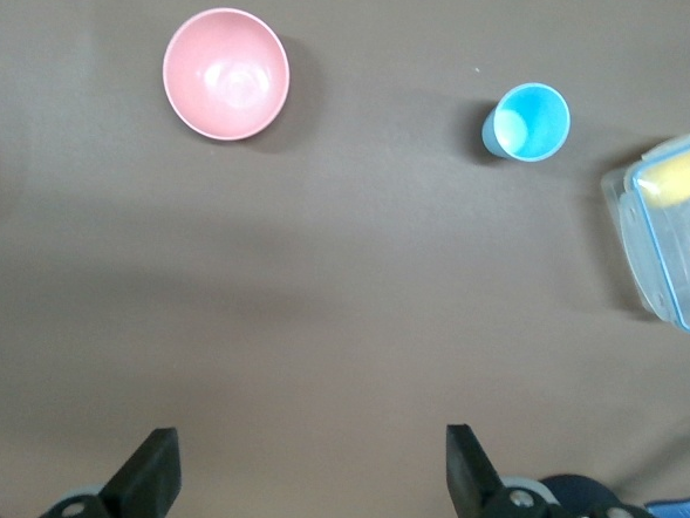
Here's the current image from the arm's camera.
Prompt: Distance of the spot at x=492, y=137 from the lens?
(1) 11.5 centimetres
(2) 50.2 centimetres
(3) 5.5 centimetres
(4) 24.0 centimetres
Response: (2) 50.2 centimetres

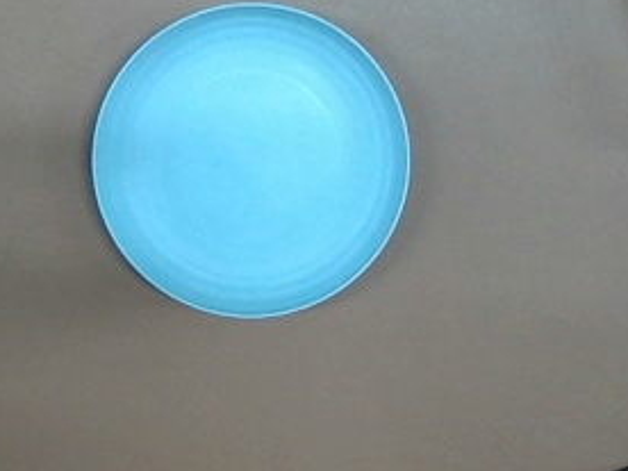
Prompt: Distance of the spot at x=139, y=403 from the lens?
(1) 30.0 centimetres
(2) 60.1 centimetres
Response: (2) 60.1 centimetres

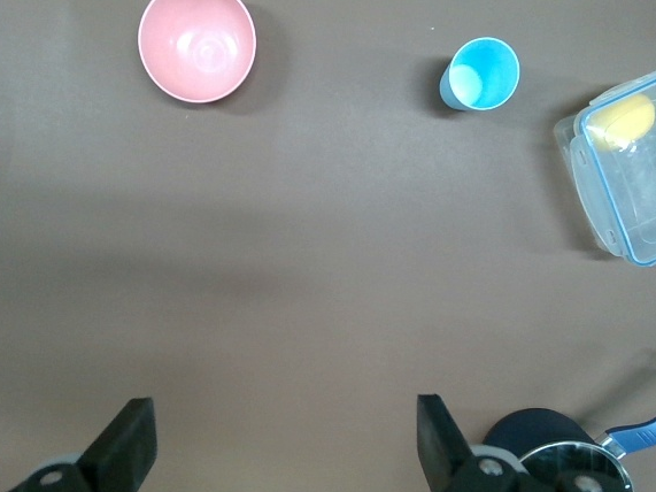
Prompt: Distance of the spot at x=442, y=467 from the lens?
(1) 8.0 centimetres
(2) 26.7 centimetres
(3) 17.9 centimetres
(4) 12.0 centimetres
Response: (4) 12.0 centimetres

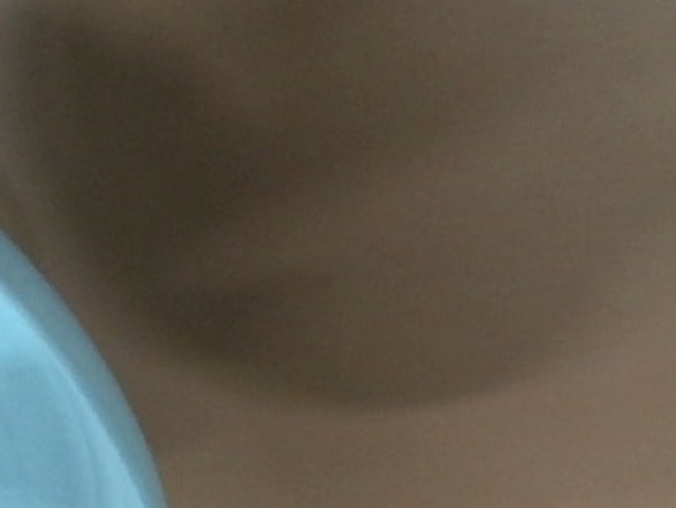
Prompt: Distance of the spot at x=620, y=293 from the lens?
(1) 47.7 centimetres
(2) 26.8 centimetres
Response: (2) 26.8 centimetres

